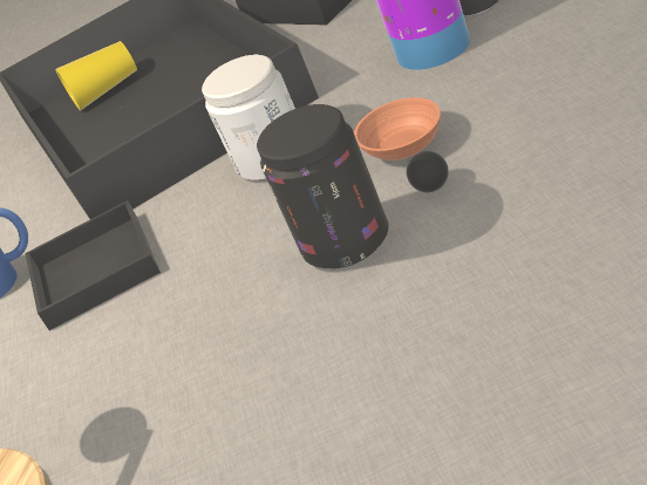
Question: Is the spot at (362, 136) nearer the camera than the jar at pixel (322, 186) is?
Answer: No

Question: So how far away from us is the spot at (31, 93) in this picture?
Answer: Around 142.7cm

Question: Need to know if the ball at pixel (427, 171) is further from the camera than the spot at (621, 395).
Answer: Yes

Question: What distance is the spot at (250, 173) from the camera at?
Answer: Around 108.3cm

Question: For the spot at (396, 154) and the spot at (324, 77), whose distance to the camera is larger?
Answer: The spot at (324, 77)

Question: does the spot at (372, 108) exceed 90cm in distance from the camera
Answer: Yes

